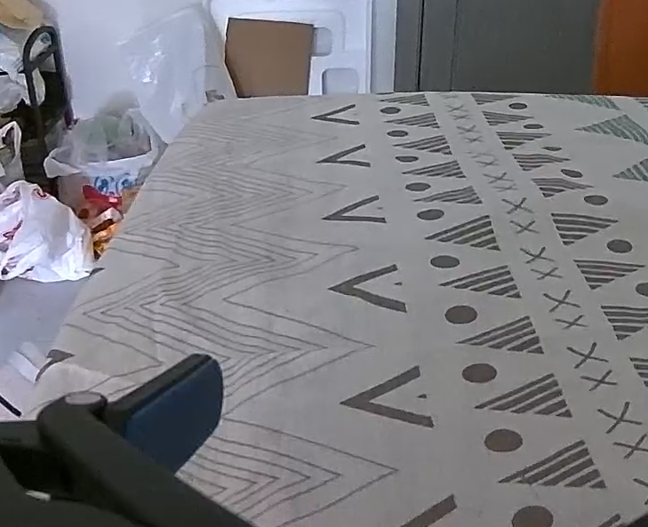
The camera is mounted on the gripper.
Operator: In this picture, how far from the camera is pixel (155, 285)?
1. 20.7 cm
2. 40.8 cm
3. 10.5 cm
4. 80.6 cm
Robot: 2
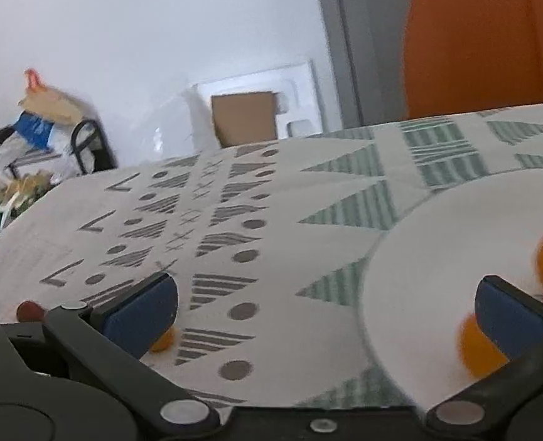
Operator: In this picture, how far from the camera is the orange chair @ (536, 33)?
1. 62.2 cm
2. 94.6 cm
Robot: 1
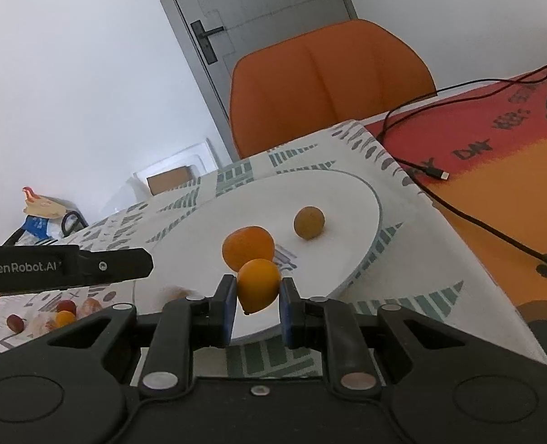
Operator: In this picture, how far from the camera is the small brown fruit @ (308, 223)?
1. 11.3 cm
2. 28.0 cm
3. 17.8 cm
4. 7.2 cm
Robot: 2
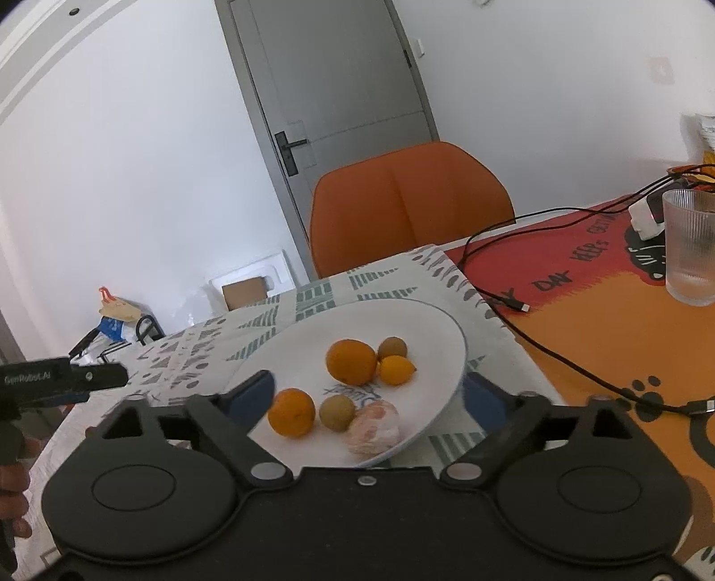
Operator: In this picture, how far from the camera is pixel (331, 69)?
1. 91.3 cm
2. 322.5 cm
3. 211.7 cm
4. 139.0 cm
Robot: 4
